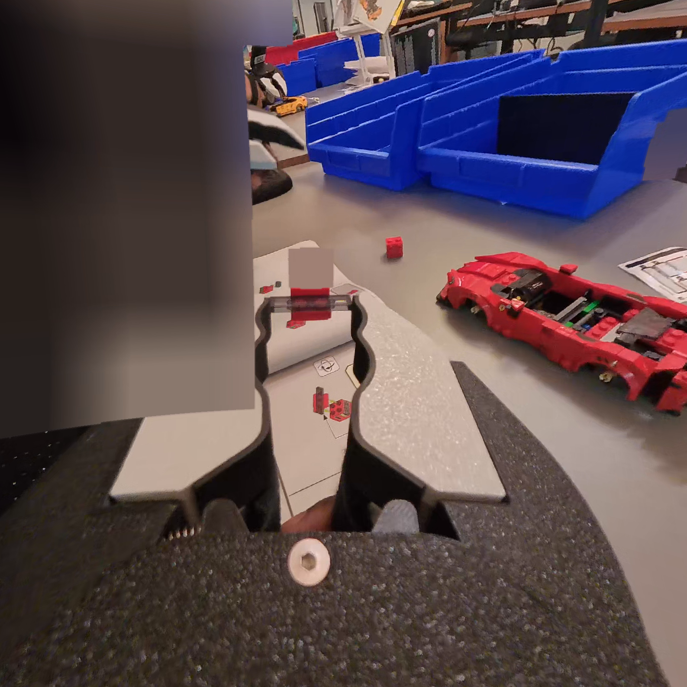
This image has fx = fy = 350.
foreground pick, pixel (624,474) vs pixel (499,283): Pixel (624,474)
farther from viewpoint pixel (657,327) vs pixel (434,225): Pixel (434,225)
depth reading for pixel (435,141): 43 centimeters
